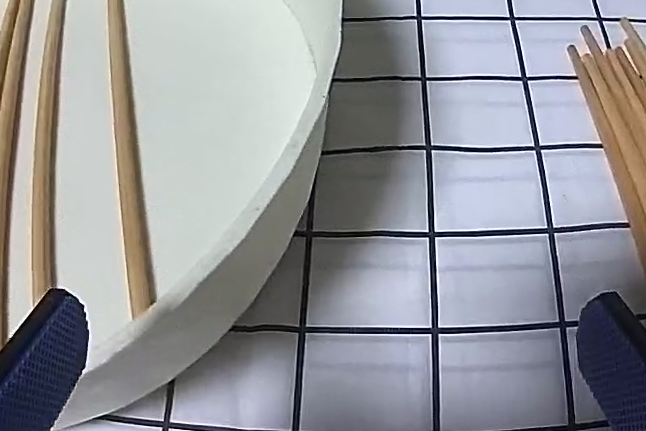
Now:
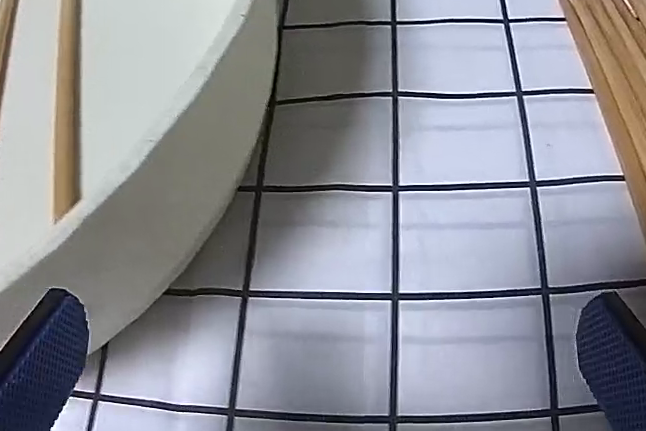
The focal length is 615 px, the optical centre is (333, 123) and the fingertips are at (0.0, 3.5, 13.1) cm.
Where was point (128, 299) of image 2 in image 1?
[196, 335]
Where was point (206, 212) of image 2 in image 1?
[270, 257]
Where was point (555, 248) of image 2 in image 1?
[570, 287]
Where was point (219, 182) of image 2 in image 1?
[286, 232]
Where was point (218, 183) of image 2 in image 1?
[285, 233]
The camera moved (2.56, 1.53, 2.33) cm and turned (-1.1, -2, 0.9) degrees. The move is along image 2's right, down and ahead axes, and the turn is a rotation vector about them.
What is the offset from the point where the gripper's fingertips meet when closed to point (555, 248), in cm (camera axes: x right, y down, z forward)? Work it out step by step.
In image 1: (570, 287)
Lens distortion: too large to triangulate
Depth by eye ~ 18.7 cm
Right of the camera ~ 7.2 cm
Down from the camera ~ 4.0 cm
From the fingertips = (right, down, depth) - fingertips = (7.2, 4.0, 18.7) - (0.0, 3.5, 13.1) = (7.2, 0.5, 5.6) cm
Between the fingers? no
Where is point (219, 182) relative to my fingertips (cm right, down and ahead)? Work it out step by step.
In image 1: (286, 232)
Lens distortion: small
With the camera's turn undone = (286, 232) rotated by (1.1, 2, -0.9) degrees = (309, 220)
Disparity in x = 309 - 219 = 90 px
Pixels from centre = 309 - 333 = -24 px
Depth = (focal length * move right - pixels from centre * move ahead) / disparity = (615 * 2.56 - (-24) * 2.33) / 90 = (1574.4 - (-55.92)) / 90 = 1630.32 / 90 = 18.1 cm
Right of the camera = (x - centre x) * depth / focal length = (219 - 333) * 18.1 / 615 = -3.4 cm
Down from the camera = (y - centre y) * depth / focal length = (182 - 123) * 18.1 / 615 = 1.7 cm
From the fingertips = (right, down, depth) - fingertips = (-3.4, 1.7, 18.1) - (0.0, 3.5, 13.1) = (-3.4, -1.8, 5.0) cm
Between the fingers? no
